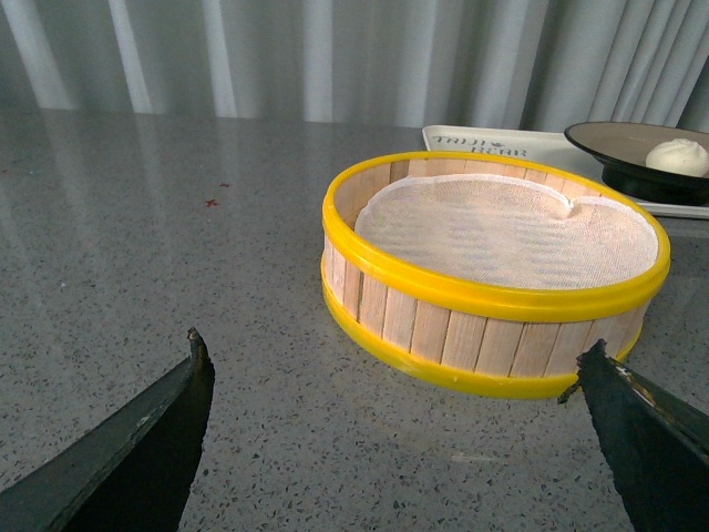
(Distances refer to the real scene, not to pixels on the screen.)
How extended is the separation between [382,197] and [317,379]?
0.560 ft

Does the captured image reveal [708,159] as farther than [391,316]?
Yes

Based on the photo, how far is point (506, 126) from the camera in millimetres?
710

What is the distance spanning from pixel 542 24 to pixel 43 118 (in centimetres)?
77.1

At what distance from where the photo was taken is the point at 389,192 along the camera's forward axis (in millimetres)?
362

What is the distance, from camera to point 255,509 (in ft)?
0.584

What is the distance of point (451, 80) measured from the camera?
68.7 centimetres

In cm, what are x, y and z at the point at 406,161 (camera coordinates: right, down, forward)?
(4.3, -9.3, 37.1)

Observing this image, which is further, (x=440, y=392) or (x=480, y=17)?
(x=480, y=17)

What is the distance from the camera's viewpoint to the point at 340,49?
66.2 cm

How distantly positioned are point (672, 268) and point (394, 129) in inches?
18.59

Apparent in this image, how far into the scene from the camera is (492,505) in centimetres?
18.4

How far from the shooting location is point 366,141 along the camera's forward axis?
65.9 centimetres

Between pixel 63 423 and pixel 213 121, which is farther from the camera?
pixel 213 121

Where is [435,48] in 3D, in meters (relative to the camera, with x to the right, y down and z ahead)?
(0.120, -0.331, 0.648)

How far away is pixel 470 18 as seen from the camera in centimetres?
64.3

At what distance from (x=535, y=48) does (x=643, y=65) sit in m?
0.161

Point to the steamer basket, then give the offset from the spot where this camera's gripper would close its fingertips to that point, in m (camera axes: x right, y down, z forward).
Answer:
(493,273), offset (0.083, -0.021, 0.189)
